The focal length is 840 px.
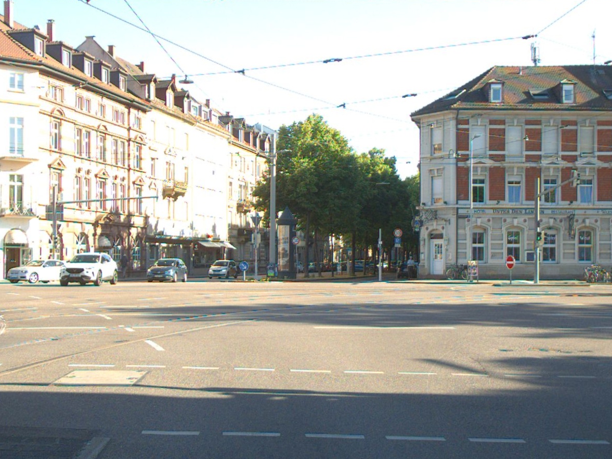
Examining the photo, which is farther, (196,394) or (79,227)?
(79,227)

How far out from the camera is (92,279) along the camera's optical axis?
38255mm

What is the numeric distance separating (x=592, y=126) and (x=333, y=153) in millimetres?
20427

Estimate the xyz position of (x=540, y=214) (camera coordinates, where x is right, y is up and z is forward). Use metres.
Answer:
(16.16, 0.98, 58.53)

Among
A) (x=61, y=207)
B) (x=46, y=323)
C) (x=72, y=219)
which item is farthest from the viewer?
(x=72, y=219)

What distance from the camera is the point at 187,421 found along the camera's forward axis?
739 centimetres

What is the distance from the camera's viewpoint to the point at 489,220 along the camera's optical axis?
2297 inches

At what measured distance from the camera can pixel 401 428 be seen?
7372mm

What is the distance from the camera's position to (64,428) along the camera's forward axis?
22.8ft

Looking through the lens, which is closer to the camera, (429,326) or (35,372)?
(35,372)

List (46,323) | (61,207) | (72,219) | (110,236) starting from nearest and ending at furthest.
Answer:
(46,323) → (61,207) → (72,219) → (110,236)

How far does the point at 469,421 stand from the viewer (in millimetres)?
7754

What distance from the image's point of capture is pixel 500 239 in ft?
191

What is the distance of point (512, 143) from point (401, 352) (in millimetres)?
48155

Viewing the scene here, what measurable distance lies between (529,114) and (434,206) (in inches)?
347

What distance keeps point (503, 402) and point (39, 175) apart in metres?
54.5

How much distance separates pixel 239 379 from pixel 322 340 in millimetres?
4777

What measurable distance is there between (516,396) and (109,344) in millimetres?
6661

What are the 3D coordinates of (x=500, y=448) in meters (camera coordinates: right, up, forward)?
(1.57, -1.68, 6.78)

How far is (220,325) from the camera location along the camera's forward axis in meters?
16.8

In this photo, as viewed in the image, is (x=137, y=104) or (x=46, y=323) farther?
(x=137, y=104)

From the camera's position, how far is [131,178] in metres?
73.2

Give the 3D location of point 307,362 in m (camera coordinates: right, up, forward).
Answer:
(0.01, -1.73, 11.43)
